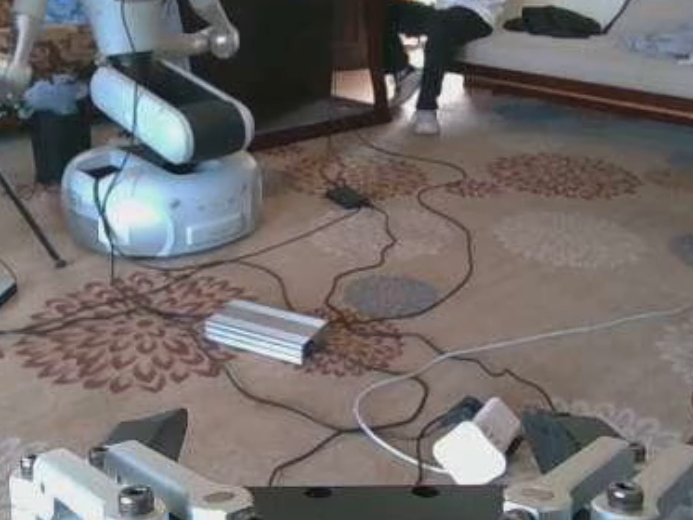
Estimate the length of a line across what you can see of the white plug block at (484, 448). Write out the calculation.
Actual size ≈ 10.1 cm
Endpoints: (463, 422), (502, 471)
Size in the image = √((502 - 463)² + (471 - 422)²) = 63 px
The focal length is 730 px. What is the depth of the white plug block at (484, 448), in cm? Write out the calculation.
Distance = focal length × actual size / size in the image = 730 × 10.1 / 63 = 117.0 cm
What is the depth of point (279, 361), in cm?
159.9
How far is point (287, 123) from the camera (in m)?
3.20
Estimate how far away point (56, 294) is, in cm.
187.4
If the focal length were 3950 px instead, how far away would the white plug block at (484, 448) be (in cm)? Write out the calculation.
Distance = focal length × actual size / size in the image = 3950 × 10.1 / 63 = 633.3 cm
